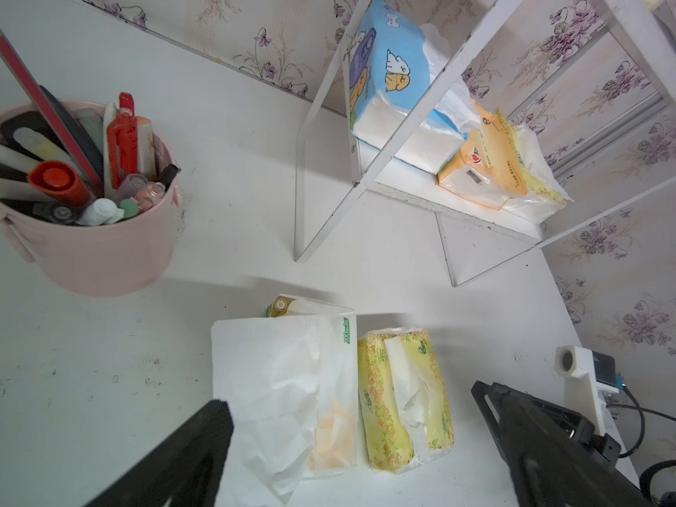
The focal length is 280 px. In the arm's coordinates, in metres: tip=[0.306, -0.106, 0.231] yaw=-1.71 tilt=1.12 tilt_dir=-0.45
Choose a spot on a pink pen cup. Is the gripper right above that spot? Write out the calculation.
Pink pen cup: at (104, 261)
Spot straight below the gripper: (253, 426)
Offset right in the image: about -0.121 m
Offset up in the image: about 0.091 m
Image right, in the arm's axes = (cos(yaw), sin(yaw)) = (cos(-1.71), sin(-1.71)) = (-0.139, -0.990)
Image up, in the arm's axes = (-sin(yaw), cos(yaw)) = (0.990, -0.139)
Move = offset right * image right + offset up * image up = -0.121 * (-0.139, -0.990) + 0.091 * (0.990, -0.139) = (0.107, 0.107) m
Target = tip + move = (0.306, -0.106) + (0.107, 0.107) = (0.413, 0.001) m
Distance to move = sqrt(0.107^2 + 0.107^2) = 0.151 m
Lined up (within 0.02 m)? 0.151 >= 0.02, so no
